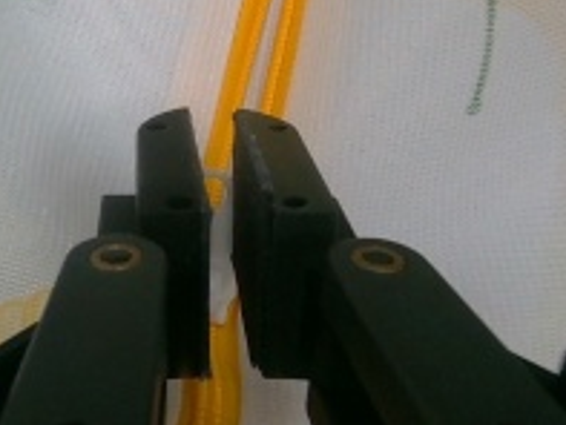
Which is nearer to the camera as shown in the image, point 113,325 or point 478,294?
point 113,325

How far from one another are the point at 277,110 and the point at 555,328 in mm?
65

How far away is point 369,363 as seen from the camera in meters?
0.06

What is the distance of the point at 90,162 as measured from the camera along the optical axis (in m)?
0.10

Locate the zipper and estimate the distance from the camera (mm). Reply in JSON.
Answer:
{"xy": [245, 47], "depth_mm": 120}

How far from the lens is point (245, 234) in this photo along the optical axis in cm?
8.8

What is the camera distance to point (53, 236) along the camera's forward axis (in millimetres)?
99

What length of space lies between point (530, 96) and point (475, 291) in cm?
4.4

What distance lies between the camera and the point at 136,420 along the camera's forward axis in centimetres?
5.1

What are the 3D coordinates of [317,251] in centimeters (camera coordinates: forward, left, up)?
(7.9, -0.4, -0.5)

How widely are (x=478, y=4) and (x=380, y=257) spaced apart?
0.281ft

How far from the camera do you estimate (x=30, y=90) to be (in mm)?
104

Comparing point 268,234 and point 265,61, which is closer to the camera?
point 268,234

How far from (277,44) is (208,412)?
70 mm

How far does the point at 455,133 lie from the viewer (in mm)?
130

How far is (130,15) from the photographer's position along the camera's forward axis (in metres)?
0.11

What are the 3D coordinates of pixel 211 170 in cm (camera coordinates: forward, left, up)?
(10.3, 1.2, 0.7)

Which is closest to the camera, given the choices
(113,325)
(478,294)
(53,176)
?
(113,325)
